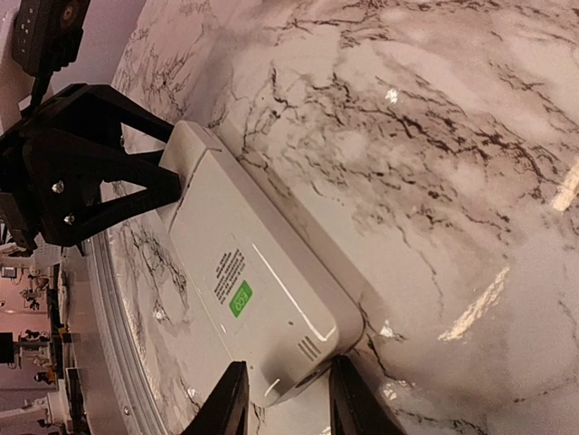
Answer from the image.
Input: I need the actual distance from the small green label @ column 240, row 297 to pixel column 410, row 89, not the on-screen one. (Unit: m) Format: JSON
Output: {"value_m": 0.092}
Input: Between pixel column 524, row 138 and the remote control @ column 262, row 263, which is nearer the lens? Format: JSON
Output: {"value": "pixel column 524, row 138"}
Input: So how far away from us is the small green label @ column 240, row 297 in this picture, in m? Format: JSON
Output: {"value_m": 0.110}
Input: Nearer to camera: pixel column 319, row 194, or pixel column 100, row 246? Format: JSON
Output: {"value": "pixel column 319, row 194"}
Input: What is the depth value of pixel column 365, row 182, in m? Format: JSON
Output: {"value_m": 0.099}
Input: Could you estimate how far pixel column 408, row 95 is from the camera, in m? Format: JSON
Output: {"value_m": 0.089}
